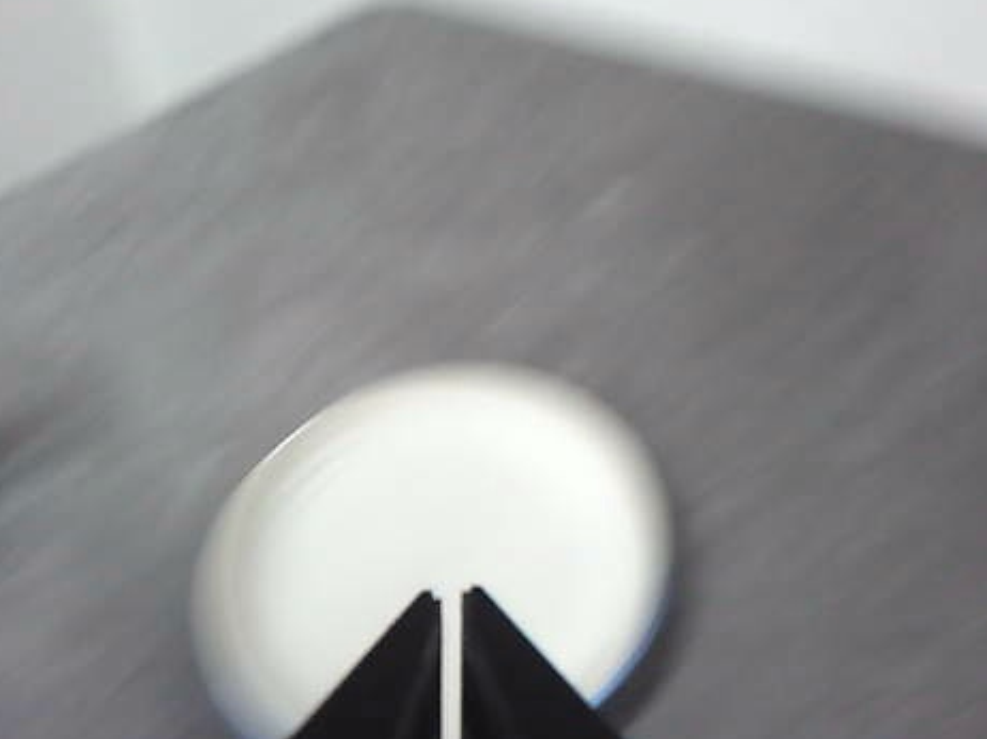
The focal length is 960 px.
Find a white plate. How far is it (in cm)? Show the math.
Pixel: (445, 479)
Edges: (210, 688), (646, 457)
Size in pixels = sqrt((646 - 210)^2 + (688 - 457)^2) = 493 px
True size: about 24.0 cm
Depth = focal length * true size / size in pixels = 960 * 24.0 / 493 = 46.7 cm
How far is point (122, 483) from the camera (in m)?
0.53
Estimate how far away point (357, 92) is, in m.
0.84
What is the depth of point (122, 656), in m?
0.45
